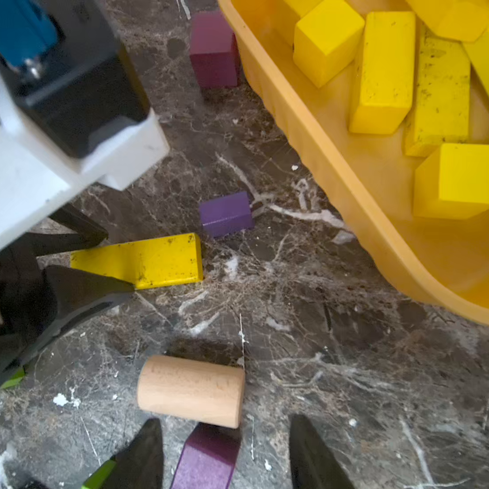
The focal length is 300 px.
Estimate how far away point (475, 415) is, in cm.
16.9
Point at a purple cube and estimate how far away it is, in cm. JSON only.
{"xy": [213, 52], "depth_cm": 19.4}
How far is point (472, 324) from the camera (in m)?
0.176
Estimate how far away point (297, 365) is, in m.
0.188
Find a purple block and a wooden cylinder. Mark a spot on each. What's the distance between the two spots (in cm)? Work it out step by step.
Purple block: at (210, 450), depth ≈ 16.2 cm
Wooden cylinder: at (189, 389), depth ≈ 16.7 cm
Difference in the image plane ≈ 3.1 cm
Depth difference = 16.7 - 16.2 = 0.5 cm
Straight-line distance = sqrt(difference in the image plane^2 + depth difference^2) = sqrt(3.1^2 + 0.5^2) = 3.1 cm
